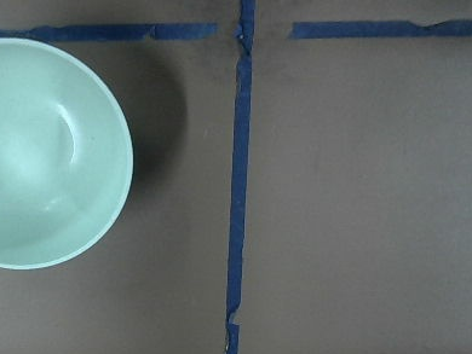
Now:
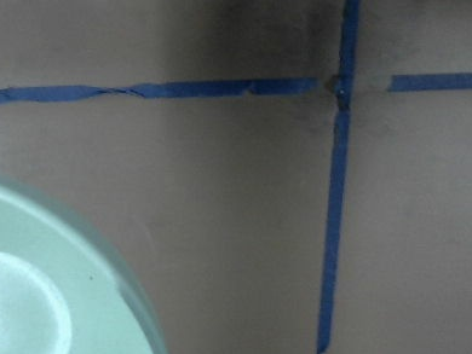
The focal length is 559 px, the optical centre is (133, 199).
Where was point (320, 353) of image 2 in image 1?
[230, 314]
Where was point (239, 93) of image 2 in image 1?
[140, 38]
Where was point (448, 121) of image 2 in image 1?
[350, 71]
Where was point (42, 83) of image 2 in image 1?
out of view
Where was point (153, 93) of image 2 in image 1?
[53, 36]
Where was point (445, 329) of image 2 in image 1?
[358, 290]
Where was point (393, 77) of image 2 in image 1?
[294, 24]
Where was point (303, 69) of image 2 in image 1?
[203, 14]
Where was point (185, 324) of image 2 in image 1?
[93, 281]
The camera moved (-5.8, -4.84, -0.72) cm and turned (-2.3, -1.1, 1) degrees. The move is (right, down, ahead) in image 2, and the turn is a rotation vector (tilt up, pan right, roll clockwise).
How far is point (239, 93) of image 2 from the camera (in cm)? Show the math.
Same point in image 1: (140, 38)
Lens distortion: small
Corrected for the turn = (140, 38) rotated by (2.3, 1.1, -1) degrees = (148, 13)
Disparity in x = 148 − 239 = -91 px
Pixels from centre = 148 − 133 = 15 px
Depth = (focal length × move right − pixels from centre × move ahead) / disparity = (559 × (-5.8) − 15 × (-0.72)) / (-91) = (-3242.2 − (-10.8)) / (-91) = -3231.4 / (-91) = 35.5 cm
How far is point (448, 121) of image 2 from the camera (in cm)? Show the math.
Same point in image 1: (350, 71)
Lens distortion: small
Corrected for the turn = (350, 71) rotated by (2.3, 1.1, -1) degrees = (362, 42)
Disparity in x = 362 − 448 = -86 px
Pixels from centre = 362 − 133 = 229 px
Depth = (focal length × move right − pixels from centre × move ahead) / disparity = (559 × (-5.8) − 229 × (-0.72)) / (-86) = (-3242.2 − (-164.88)) / (-86) = -3077.32 / (-86) = 35.8 cm
